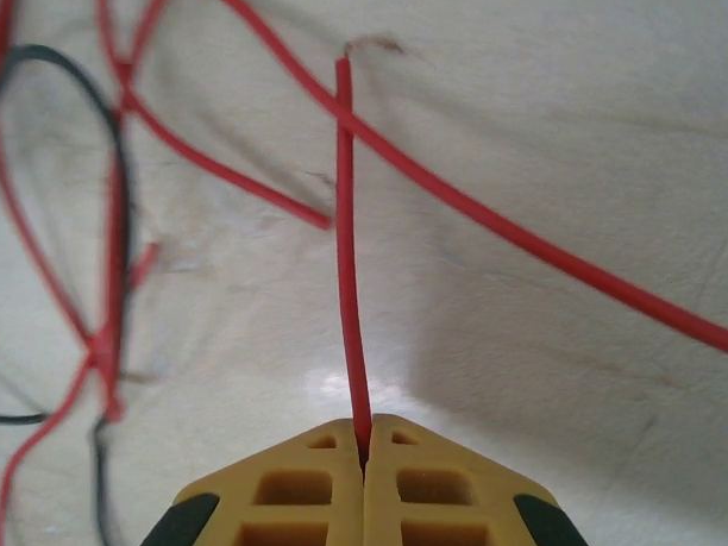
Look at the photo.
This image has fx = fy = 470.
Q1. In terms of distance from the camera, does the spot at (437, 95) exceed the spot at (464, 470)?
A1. yes

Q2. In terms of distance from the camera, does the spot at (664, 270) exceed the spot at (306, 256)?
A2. no

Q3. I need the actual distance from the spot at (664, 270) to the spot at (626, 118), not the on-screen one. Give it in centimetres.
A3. 2.7

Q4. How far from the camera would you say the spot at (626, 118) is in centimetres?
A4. 7.9

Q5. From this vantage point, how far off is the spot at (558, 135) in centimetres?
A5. 8.4

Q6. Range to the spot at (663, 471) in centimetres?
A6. 8.8

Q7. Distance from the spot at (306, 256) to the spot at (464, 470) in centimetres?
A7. 6.1

